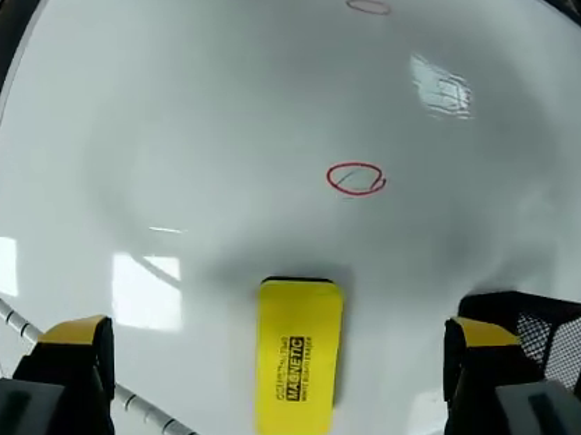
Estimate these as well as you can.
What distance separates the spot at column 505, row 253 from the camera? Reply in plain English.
200 mm or so.
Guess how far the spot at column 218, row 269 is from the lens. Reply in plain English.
186 mm or so.
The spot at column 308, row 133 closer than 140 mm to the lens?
No.
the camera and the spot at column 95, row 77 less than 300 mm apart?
Yes.
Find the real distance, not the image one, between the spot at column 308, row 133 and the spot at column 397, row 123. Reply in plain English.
Roughly 68 mm in a straight line.
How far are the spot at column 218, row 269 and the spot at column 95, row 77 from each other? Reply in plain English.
190 mm or so.
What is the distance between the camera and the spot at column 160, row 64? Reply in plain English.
190 mm, roughly.
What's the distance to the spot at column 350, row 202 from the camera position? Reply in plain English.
Roughly 194 mm from the viewpoint.
